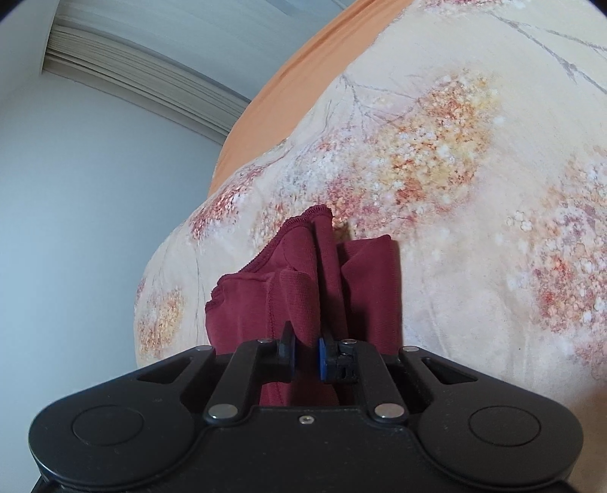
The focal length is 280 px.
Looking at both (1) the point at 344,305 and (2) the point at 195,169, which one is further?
(2) the point at 195,169

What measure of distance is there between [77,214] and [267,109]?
4.518ft

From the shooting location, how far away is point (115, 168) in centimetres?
156.4

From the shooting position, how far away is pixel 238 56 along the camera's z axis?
65.41 inches

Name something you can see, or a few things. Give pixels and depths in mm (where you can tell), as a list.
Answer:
- red garment (304, 273)
- floral bedspread (455, 190): 167 mm

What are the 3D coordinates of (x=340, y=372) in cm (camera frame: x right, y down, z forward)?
(1.2, 4.1, 9.7)

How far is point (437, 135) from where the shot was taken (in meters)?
0.19

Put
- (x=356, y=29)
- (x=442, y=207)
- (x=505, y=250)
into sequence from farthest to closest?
(x=356, y=29) → (x=442, y=207) → (x=505, y=250)

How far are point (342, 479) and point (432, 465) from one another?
0.02 metres

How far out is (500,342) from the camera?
0.12 metres

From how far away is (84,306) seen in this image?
46.43 inches

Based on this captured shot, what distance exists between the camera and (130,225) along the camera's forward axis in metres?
1.54

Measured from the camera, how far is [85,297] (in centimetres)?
120.0

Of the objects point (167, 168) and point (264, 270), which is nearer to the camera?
point (264, 270)

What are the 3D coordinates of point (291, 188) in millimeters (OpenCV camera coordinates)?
(-18, -75, 295)

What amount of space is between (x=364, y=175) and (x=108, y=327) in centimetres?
159.6

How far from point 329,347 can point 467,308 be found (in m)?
0.09

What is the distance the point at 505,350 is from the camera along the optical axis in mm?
111
